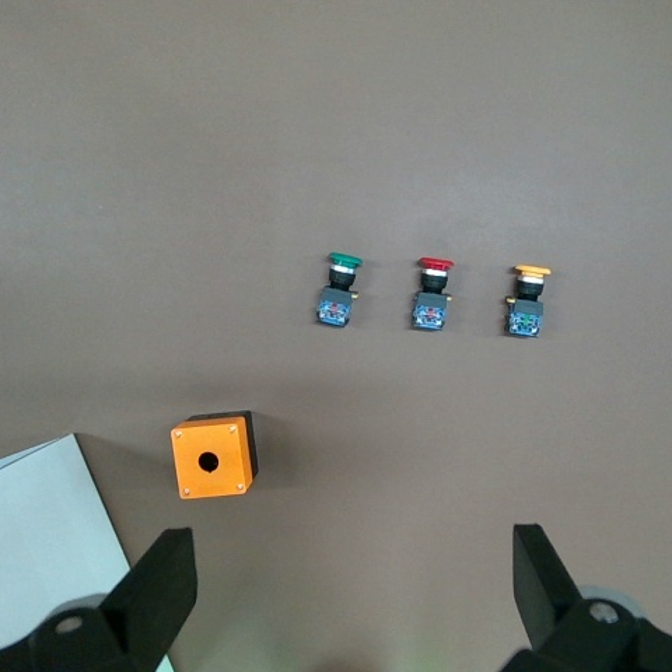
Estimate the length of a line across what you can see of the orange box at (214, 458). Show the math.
Real size ≈ 8.6 cm
Endpoints: (210, 415), (219, 494)
Size in pixels = √((219 - 210)² + (494 - 415)²) = 80 px
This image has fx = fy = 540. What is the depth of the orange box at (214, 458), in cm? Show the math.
Distance from the camera = focal length · real size / size in pixels = 540 · 8.6 / 80 = 58.0 cm
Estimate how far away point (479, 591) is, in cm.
66.4
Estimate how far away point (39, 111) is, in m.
0.597
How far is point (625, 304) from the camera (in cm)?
62.8
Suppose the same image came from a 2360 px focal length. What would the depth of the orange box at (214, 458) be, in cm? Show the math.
Distance from the camera = focal length · real size / size in pixels = 2360 · 8.6 / 80 = 253.7 cm
